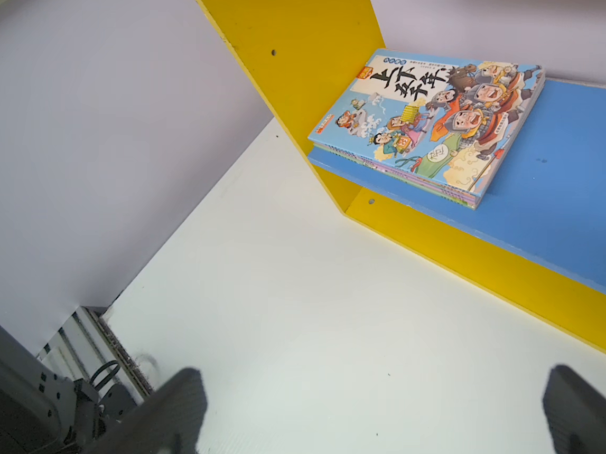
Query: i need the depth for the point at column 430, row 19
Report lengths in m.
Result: Its depth is about 0.609 m.
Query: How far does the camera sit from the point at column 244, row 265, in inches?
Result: Close to 24.8 in.
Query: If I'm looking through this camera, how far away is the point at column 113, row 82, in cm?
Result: Maybe 65.9 cm.
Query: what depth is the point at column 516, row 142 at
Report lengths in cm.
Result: Roughly 33.2 cm.
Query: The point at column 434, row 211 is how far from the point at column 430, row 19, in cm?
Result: Around 45.3 cm.
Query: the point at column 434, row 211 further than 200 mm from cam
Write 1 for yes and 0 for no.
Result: 1
